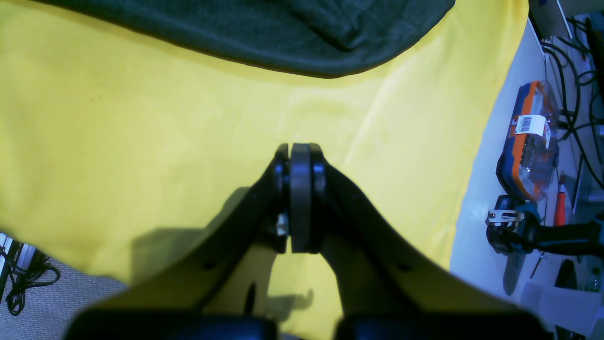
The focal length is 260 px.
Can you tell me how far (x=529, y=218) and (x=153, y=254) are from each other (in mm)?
495

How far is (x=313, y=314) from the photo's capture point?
0.238 metres

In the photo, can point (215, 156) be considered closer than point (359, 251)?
No

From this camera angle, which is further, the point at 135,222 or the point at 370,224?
the point at 135,222

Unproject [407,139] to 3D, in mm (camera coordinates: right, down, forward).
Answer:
(120, -35, 296)

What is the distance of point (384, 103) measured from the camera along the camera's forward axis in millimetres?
273

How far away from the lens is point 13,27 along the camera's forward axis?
12.9 cm

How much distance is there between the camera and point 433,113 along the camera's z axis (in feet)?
1.050

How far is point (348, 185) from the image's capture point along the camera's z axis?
9.0 cm

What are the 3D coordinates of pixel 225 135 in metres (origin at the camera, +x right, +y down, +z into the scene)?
(-0.056, -0.025, 0.189)

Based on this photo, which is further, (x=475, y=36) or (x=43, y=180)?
(x=475, y=36)

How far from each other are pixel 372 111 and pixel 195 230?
197 mm

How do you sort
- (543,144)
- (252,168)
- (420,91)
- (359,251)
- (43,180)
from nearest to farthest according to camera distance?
(359,251) < (43,180) < (252,168) < (420,91) < (543,144)

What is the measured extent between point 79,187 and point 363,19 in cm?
26.3

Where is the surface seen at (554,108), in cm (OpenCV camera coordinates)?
(47.3, -11.5, 47.8)

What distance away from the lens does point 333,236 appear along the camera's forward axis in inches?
3.42

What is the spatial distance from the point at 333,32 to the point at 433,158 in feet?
0.653

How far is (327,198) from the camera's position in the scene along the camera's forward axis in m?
0.090

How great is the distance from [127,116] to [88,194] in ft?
0.167

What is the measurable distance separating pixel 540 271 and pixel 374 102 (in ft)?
1.861

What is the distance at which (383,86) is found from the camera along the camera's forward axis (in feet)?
0.893

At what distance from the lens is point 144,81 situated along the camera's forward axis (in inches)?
6.34

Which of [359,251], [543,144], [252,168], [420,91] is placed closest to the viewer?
[359,251]
